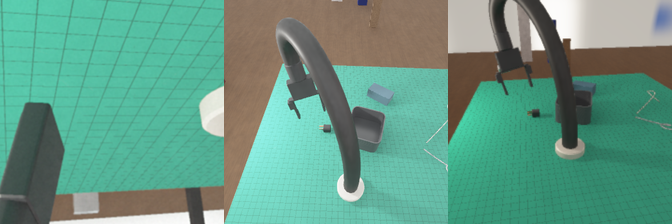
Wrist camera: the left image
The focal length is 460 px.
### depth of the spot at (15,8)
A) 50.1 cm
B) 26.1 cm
B

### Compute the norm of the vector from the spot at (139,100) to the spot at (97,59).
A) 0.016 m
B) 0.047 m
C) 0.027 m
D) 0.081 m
D

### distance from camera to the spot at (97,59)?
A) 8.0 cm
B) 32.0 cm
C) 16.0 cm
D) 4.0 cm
B

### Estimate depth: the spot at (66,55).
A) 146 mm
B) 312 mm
B

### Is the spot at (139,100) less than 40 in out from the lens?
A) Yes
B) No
A

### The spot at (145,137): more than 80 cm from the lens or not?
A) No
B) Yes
A

